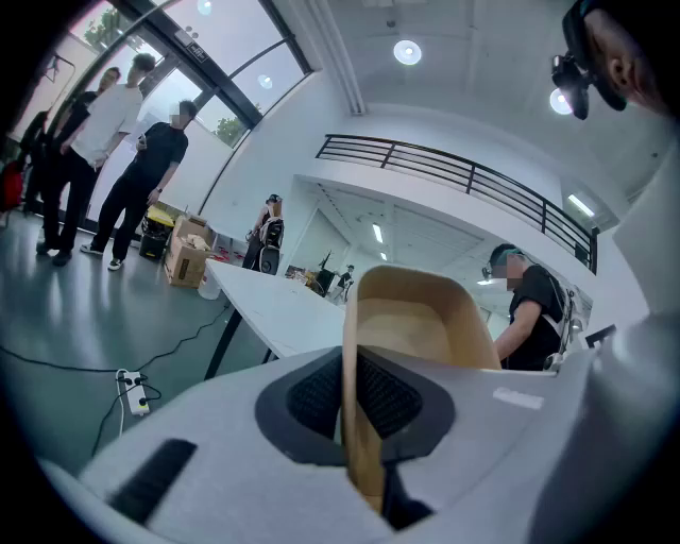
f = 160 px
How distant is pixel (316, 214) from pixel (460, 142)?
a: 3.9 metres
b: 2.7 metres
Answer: a
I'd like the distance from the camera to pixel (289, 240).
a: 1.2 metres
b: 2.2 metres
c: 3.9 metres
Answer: c
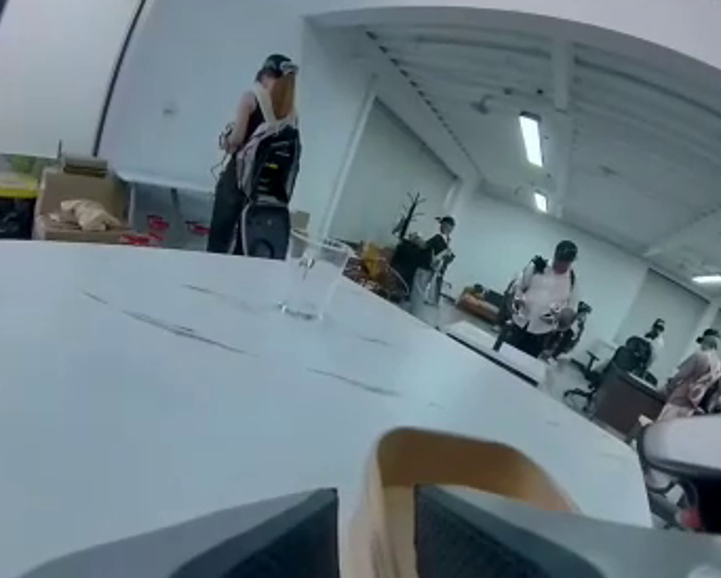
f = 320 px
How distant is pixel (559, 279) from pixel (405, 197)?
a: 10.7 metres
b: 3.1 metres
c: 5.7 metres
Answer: b
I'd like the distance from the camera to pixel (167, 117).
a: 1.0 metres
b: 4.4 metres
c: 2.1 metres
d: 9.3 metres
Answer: c
